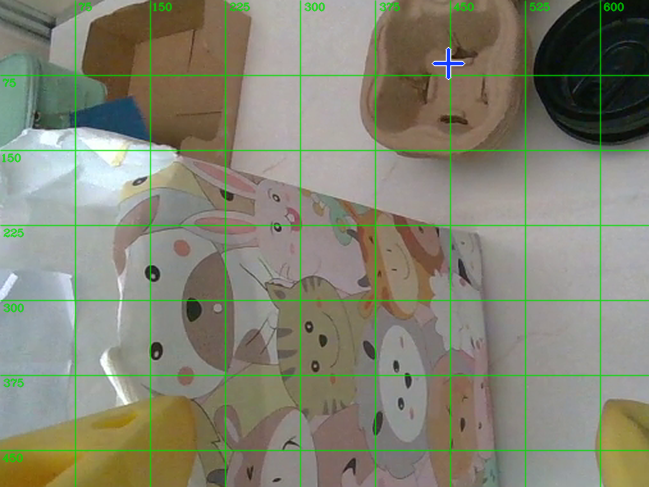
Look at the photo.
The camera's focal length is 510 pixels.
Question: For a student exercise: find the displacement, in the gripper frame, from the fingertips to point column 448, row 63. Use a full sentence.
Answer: Expressed in the hand's own frame, the displacement to point column 448, row 63 is 37 mm right, 26 mm up and 303 mm forward.

